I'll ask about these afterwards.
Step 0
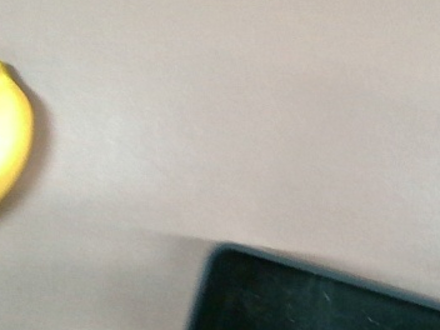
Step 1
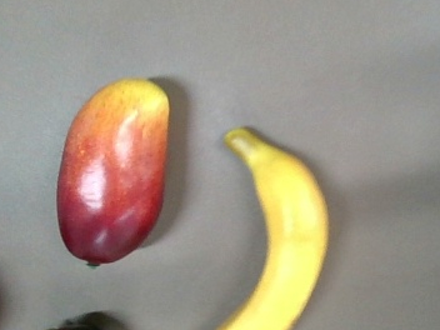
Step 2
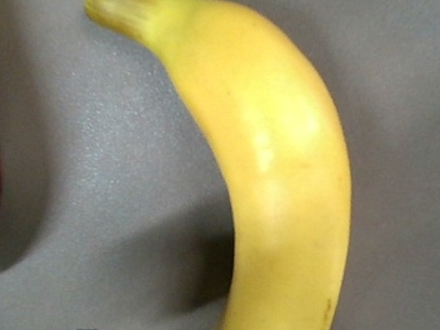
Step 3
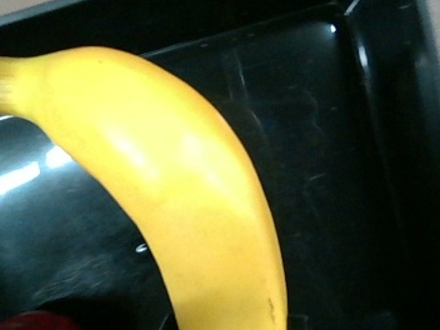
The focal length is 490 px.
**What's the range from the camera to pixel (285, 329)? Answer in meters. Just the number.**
0.138

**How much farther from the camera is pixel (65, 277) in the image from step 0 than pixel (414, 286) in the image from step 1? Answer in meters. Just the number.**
0.086

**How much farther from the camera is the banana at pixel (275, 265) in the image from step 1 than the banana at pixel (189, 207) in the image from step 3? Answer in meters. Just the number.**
0.170

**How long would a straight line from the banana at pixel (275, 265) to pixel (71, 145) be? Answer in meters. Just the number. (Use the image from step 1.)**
0.144

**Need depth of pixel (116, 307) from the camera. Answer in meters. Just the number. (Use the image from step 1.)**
0.363

